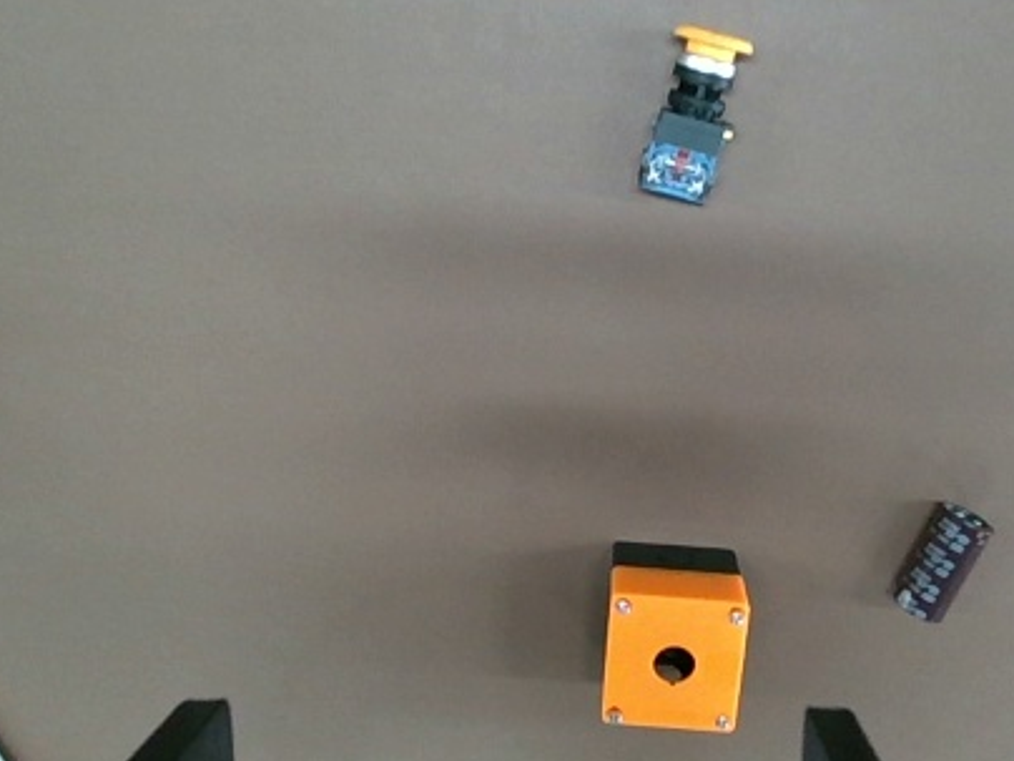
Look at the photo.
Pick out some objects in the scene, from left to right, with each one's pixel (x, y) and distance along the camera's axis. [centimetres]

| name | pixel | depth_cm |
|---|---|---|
| orange box with hole | [678, 616] | 50.3 |
| black cylindrical capacitor | [952, 538] | 52.7 |

